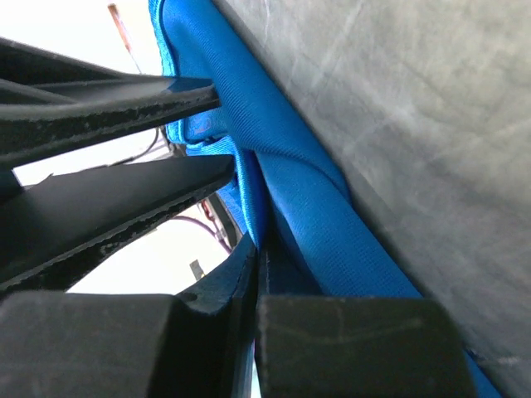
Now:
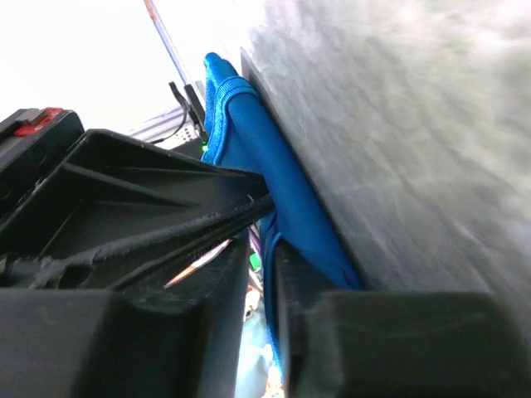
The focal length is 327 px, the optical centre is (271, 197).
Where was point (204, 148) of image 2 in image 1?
hidden
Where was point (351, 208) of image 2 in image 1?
[344, 88]
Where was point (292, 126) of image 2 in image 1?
[250, 17]
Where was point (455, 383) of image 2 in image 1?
on the gripper
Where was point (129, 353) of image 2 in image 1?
on the gripper
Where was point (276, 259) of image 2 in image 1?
on the gripper
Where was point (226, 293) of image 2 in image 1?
on the gripper
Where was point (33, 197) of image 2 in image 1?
out of view
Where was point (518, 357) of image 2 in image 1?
on the gripper
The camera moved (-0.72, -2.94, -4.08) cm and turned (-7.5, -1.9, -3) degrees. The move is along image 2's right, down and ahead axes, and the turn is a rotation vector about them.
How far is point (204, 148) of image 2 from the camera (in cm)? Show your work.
Match in image 1: hidden, so can't triangulate
Estimated depth ≈ 40.5 cm
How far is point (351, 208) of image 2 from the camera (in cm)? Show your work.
Match in image 1: (344, 88)
Lens distortion: small
Corrected for the turn = (344, 88) rotated by (7.5, 1.9, 3) degrees = (367, 41)
Shift in y = 41 - 208 = -167 px
Pixels from centre = 41 - 197 = -156 px
Depth = (focal length * move down - pixels from centre * move ahead) / shift = (327 * (-2.94) - (-156) * (-4.08)) / (-167) = (-961.38 - 636.48) / (-167) = -1597.86 / (-167) = 9.6 cm
